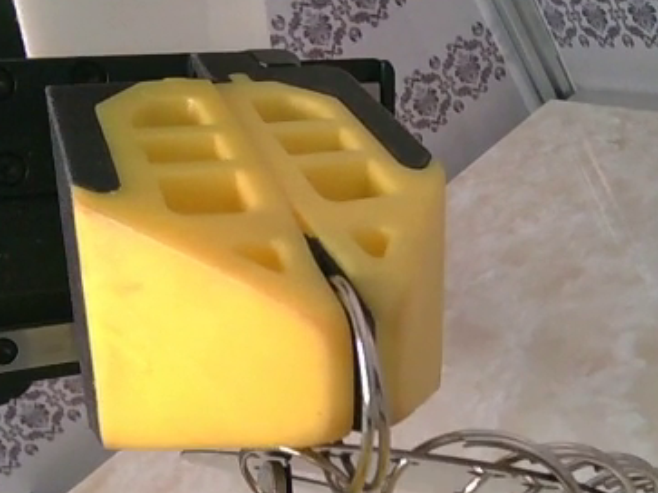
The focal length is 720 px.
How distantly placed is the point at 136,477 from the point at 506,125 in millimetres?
554

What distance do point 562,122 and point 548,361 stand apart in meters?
0.330

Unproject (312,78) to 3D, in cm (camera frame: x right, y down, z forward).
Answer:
(-0.3, -2.8, 12.4)

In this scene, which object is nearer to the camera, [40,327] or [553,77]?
[40,327]

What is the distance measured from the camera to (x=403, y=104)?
0.784m

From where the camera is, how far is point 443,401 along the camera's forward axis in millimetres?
514

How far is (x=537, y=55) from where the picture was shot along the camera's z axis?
801 millimetres

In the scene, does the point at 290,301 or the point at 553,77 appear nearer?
the point at 290,301

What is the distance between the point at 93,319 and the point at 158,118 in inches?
1.45

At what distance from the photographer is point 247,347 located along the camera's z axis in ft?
0.250

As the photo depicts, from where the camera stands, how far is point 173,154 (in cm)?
9.8

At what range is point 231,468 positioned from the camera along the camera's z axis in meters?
0.587

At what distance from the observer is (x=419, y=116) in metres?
0.794

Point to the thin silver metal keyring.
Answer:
(370,374)

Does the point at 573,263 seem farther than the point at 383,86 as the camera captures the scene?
Yes

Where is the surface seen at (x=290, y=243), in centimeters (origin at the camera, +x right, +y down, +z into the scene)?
(-0.4, 0.0, 8.0)

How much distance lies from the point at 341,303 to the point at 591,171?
61.1 centimetres

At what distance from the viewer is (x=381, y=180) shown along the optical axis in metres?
0.097
